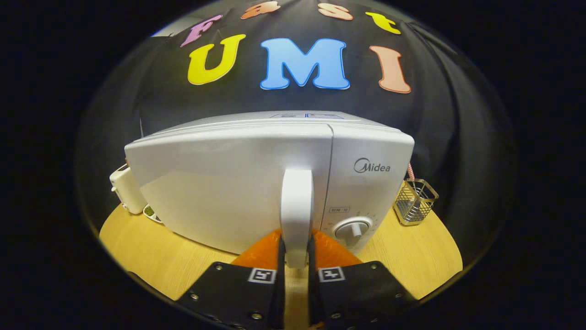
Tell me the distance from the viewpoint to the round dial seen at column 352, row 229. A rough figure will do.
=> 5in
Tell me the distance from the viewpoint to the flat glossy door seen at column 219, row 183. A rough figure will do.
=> 5in
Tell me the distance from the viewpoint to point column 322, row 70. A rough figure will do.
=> 17in
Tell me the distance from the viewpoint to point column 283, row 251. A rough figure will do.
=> 4in
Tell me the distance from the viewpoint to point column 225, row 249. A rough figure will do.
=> 7in
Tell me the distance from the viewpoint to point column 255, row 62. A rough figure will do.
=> 17in
